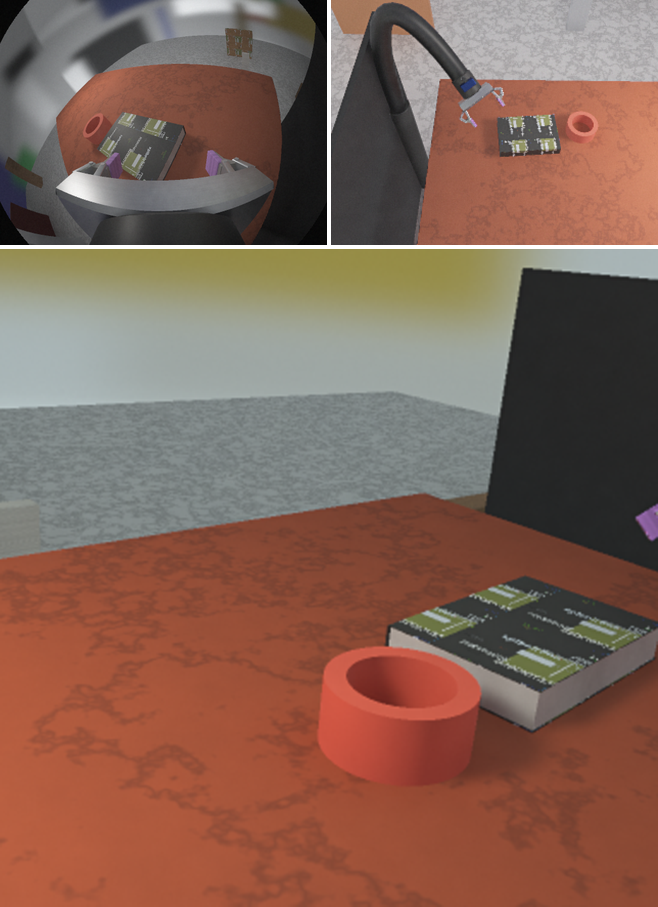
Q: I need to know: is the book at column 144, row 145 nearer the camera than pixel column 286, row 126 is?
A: Yep
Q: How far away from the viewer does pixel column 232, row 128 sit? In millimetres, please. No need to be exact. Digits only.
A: 233
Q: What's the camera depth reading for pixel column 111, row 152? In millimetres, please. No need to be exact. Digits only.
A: 261
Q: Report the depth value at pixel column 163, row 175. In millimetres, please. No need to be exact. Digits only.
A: 215
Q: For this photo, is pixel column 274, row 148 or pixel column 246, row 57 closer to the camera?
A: pixel column 274, row 148
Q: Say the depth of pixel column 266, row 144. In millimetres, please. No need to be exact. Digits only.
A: 177
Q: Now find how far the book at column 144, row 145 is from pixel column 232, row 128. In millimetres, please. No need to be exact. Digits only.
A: 211
